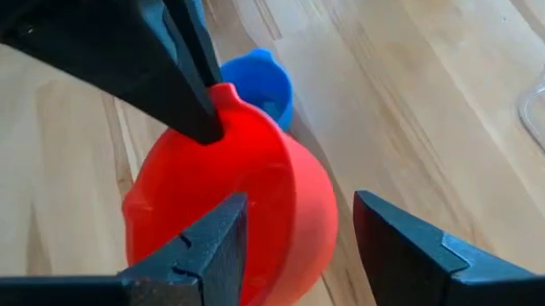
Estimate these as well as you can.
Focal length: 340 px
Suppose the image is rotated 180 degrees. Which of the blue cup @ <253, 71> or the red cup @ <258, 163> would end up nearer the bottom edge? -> the blue cup
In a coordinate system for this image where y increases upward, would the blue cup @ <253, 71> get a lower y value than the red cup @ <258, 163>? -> no
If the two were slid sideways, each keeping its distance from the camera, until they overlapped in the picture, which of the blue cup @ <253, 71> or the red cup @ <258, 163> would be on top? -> the red cup
